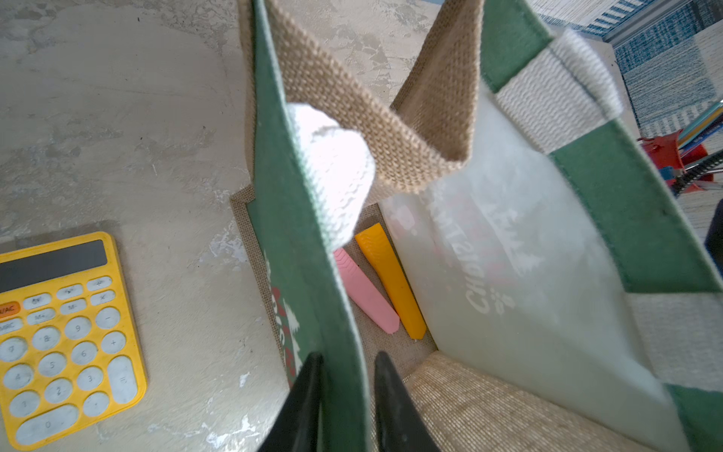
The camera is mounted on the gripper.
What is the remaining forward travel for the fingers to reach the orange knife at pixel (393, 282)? 18.0 cm.
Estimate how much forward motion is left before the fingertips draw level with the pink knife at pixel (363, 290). 15.9 cm.
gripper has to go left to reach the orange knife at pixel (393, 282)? Nope.
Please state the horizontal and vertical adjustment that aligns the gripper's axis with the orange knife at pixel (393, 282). 5.3 cm to the right, then 11.5 cm down.
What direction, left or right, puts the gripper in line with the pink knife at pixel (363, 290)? Right.
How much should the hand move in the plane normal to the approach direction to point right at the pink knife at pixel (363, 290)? 1.6 cm to the right, then 10.8 cm down.
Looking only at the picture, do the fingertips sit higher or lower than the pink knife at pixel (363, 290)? Lower.
